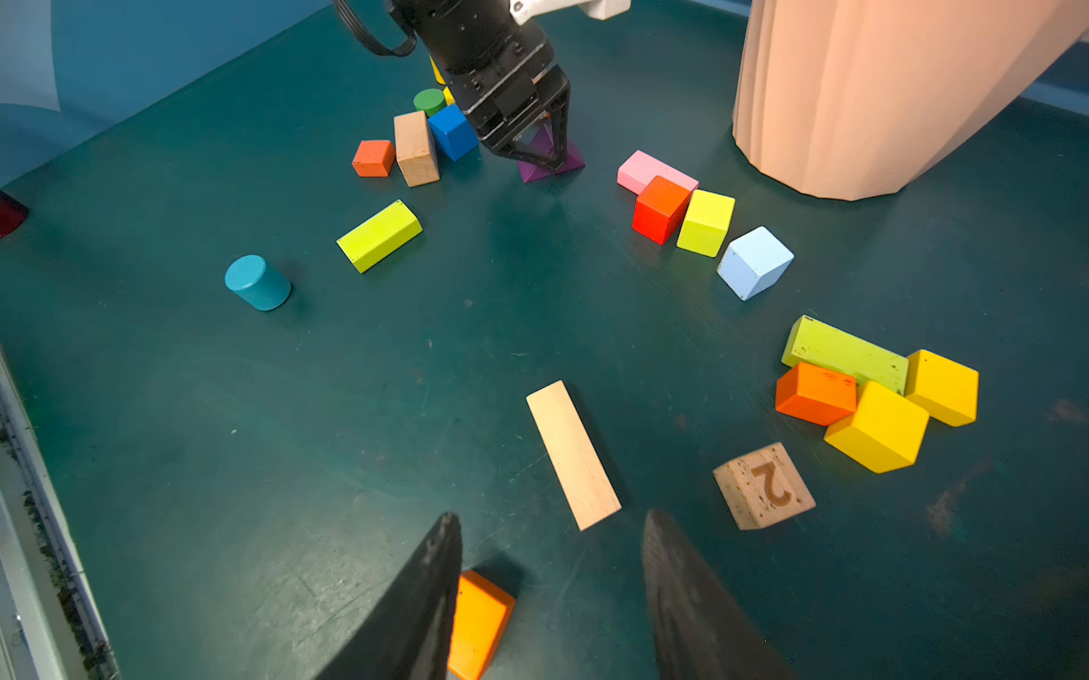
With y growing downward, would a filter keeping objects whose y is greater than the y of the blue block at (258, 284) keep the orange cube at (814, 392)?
Yes.
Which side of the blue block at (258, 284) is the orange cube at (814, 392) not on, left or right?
Left.
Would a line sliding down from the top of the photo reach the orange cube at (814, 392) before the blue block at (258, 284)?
No.
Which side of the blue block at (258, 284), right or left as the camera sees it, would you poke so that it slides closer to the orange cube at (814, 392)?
Left.
